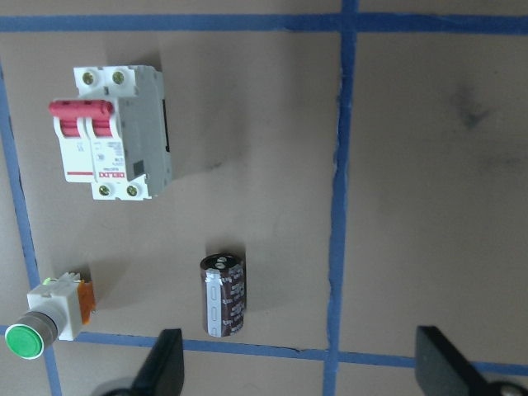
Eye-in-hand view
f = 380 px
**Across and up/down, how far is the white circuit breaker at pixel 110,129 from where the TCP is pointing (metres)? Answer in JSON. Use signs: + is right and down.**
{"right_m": -0.091, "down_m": -0.089}

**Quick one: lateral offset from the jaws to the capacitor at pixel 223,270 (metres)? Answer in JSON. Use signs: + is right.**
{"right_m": -0.042}

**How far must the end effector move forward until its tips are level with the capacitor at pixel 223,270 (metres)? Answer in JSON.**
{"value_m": 0.097}

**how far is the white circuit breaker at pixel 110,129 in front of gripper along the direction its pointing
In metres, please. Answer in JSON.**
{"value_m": 0.043}

